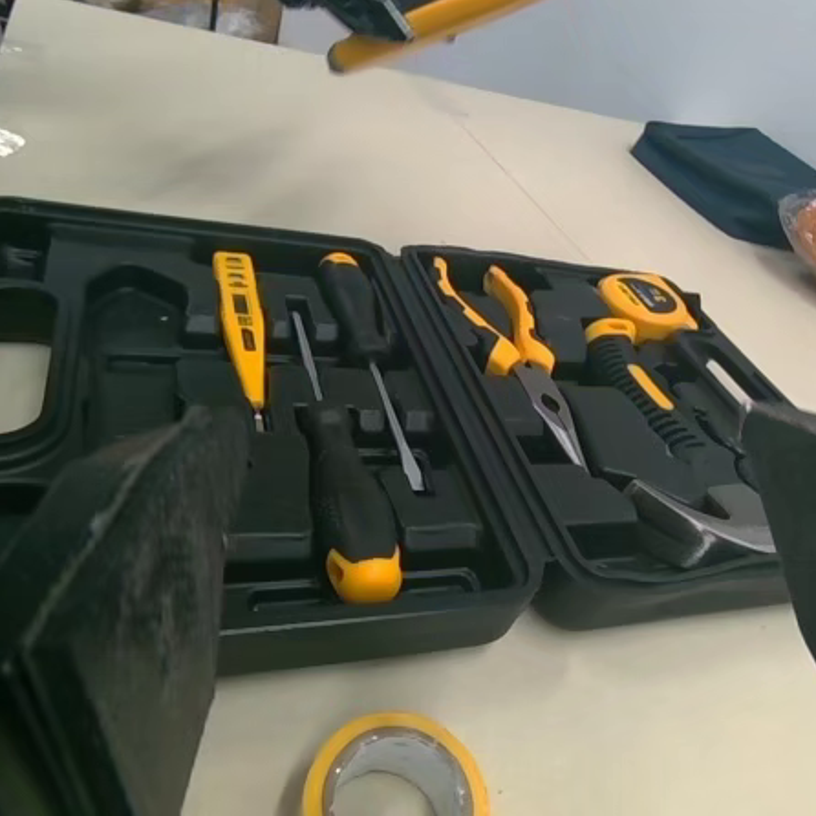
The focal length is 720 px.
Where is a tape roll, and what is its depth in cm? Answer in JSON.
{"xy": [412, 747], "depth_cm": 20.0}
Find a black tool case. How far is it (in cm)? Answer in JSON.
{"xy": [176, 531], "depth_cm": 7.3}
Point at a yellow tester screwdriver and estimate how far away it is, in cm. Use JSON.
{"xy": [240, 313], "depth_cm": 31.6}
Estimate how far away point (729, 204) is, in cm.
70.2
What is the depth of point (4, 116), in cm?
44.2
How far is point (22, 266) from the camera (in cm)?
31.3
